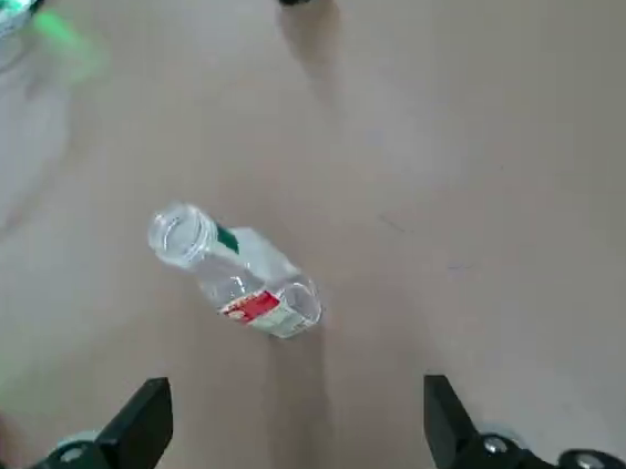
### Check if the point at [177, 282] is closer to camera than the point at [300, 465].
No.

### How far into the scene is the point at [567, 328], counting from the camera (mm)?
349 millimeters.

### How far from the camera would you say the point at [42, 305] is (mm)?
578 millimeters.

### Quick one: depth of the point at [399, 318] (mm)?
403 millimeters.

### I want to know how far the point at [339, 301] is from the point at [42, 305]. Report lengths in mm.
414 millimeters.

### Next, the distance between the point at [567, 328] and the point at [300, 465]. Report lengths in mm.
257 millimeters.

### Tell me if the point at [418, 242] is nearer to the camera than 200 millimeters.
No.

